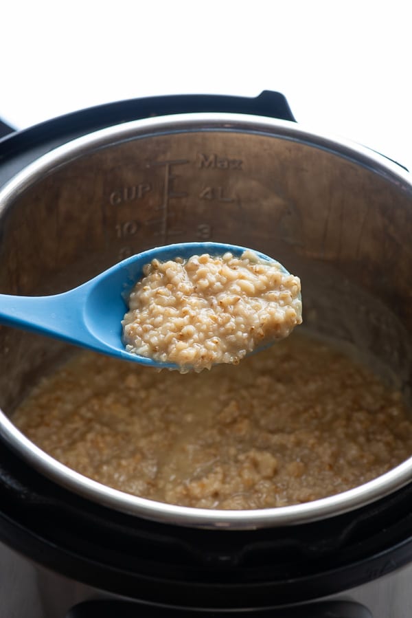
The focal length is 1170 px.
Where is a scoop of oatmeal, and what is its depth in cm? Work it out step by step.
Location: (209, 309)
Edge pixels: (123, 324), (299, 293)
Apparent span = √((299 - 123)² + (324 - 293)²) = 179 px
True span ≈ 8.0 cm
Depth = focal length · true span / apparent span = 1170 · 8.0 / 179 = 52.3 cm
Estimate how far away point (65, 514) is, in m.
0.45
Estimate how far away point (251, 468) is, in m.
0.57
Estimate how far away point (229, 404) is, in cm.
60.1
